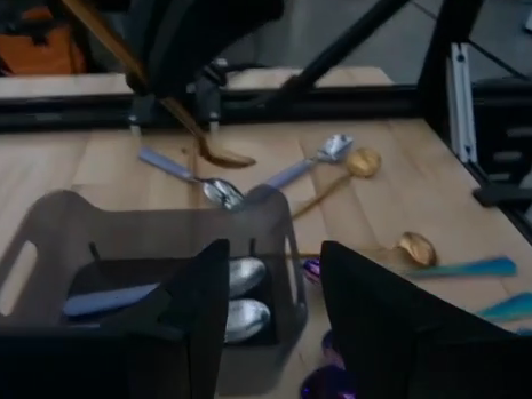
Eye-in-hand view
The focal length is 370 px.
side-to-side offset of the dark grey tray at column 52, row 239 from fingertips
Probably 6.6 inches left.
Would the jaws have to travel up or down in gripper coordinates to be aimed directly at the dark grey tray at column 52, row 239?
Shift down.
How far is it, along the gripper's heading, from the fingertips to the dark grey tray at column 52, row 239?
Close to 6.5 inches.
